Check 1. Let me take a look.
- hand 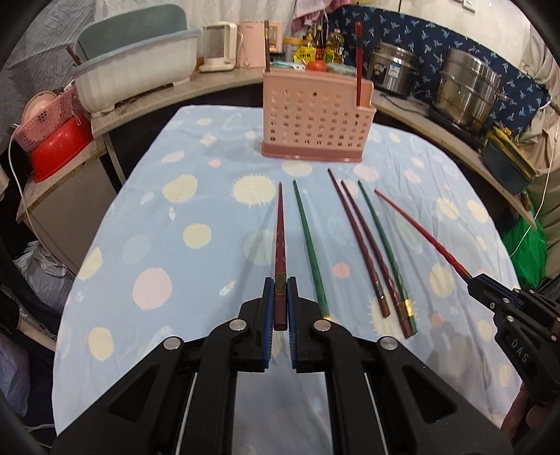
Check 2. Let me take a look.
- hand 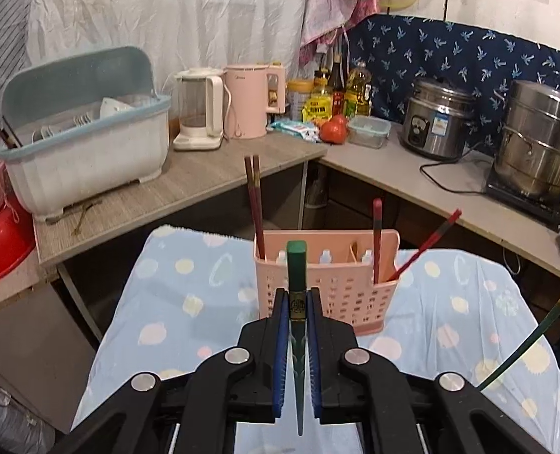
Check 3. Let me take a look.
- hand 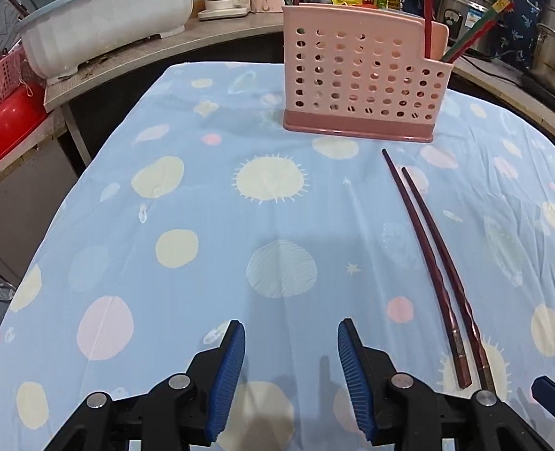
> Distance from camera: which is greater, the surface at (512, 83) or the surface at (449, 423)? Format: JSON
{"answer": "surface at (512, 83)"}
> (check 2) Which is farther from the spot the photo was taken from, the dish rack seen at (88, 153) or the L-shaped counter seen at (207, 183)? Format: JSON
{"answer": "L-shaped counter"}
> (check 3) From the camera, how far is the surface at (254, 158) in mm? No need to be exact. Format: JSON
{"answer_mm": 283}
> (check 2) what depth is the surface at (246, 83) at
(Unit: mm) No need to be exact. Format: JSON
{"answer_mm": 846}
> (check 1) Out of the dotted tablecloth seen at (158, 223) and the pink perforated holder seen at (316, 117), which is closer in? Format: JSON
{"answer": "dotted tablecloth"}
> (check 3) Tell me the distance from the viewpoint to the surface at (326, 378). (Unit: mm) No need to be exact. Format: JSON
{"answer_mm": 147}
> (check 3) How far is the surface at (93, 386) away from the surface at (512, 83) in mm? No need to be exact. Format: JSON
{"answer_mm": 1040}
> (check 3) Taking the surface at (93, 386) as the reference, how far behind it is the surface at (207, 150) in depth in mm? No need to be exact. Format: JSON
{"answer_mm": 159}
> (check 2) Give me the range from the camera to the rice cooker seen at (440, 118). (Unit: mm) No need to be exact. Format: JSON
{"answer_mm": 870}
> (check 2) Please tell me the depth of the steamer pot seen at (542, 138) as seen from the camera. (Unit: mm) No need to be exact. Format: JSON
{"answer_mm": 570}
